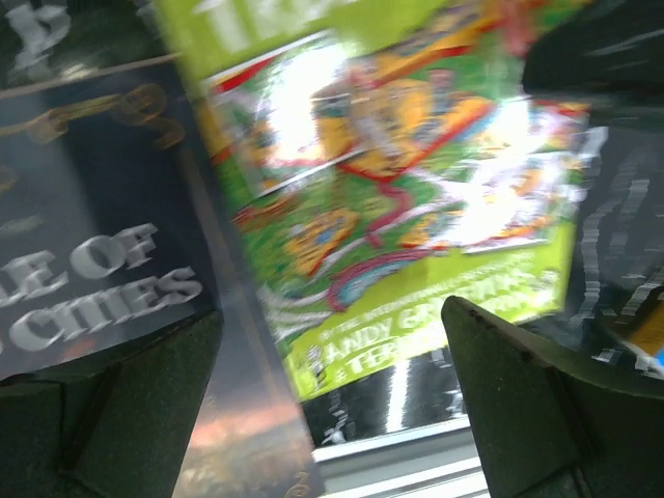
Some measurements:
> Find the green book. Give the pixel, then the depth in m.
(394, 198), 0.142m
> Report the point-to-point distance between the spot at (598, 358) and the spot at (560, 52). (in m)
0.240m
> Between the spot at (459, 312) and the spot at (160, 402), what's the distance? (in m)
0.093m
